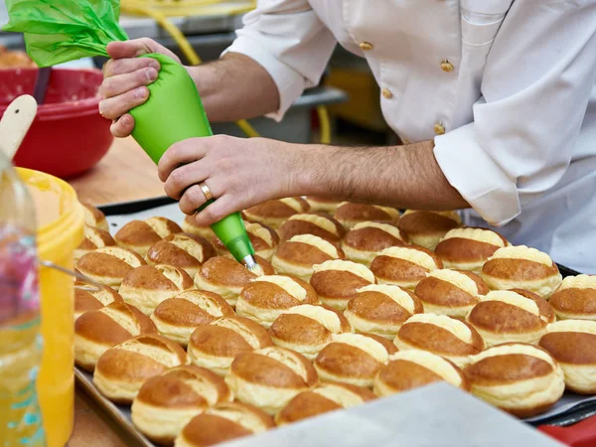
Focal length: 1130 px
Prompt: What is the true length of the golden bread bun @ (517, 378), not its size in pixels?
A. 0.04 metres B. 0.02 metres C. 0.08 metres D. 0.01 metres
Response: C.

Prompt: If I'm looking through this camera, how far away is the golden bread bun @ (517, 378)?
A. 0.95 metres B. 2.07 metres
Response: A.

